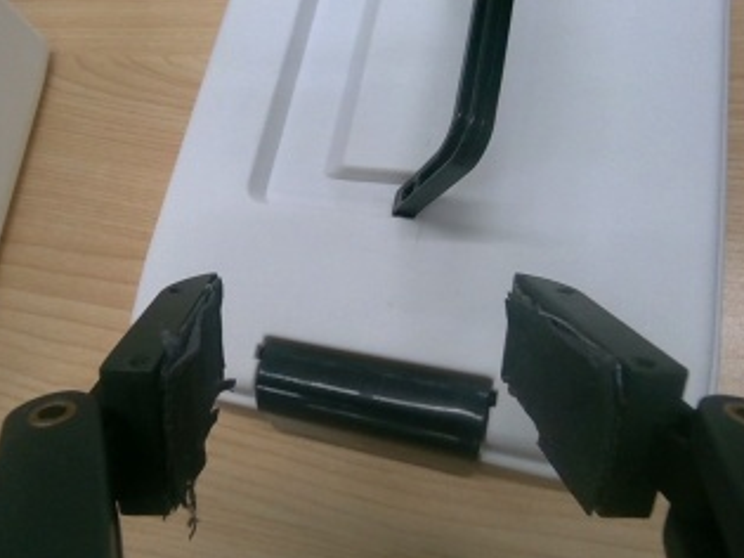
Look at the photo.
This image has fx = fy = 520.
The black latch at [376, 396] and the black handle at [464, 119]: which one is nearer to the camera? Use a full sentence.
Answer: Of the black latch at [376, 396] and the black handle at [464, 119], nearest the camera position is the black handle.
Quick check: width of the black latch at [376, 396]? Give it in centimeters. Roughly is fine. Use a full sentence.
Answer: The span of the black latch at [376, 396] from edge to edge is 2 centimeters.
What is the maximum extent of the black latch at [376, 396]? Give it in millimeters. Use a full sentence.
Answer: Judging from the image, the black latch at [376, 396] is about 68 millimeters long.
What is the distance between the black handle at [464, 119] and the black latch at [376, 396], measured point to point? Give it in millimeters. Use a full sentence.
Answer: The Euclidean distance from the black handle at [464, 119] to the black latch at [376, 396] measures 77 millimeters.
